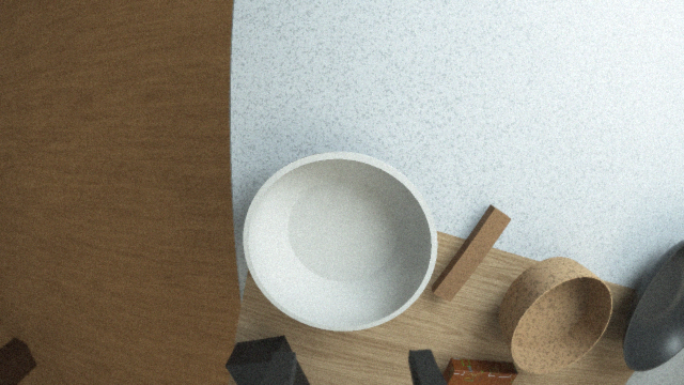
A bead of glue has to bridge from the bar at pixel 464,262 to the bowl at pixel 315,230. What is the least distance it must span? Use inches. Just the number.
1.1
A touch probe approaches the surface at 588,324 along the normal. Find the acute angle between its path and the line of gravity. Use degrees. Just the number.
86
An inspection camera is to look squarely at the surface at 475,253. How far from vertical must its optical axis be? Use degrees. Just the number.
0
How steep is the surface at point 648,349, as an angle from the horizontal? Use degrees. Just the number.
46
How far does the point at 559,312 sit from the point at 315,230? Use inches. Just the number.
9.6
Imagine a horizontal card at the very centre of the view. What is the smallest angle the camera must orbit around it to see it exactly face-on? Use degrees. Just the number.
15
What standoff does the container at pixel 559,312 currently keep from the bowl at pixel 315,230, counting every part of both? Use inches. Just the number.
3.4
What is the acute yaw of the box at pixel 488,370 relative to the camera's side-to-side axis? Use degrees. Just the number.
11
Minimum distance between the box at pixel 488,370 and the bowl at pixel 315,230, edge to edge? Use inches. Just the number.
4.0
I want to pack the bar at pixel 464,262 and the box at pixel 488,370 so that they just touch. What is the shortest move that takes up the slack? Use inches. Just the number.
2.9
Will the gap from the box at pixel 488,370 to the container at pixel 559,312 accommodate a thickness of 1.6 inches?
no
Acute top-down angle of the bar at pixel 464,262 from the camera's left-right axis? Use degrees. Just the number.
60
